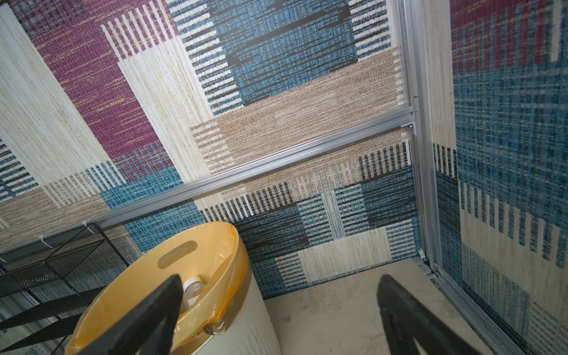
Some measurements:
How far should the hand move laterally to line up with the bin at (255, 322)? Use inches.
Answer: 1.6 in left
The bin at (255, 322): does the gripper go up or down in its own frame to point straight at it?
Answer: down
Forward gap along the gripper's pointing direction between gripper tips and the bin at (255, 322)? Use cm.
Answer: 14.2 cm
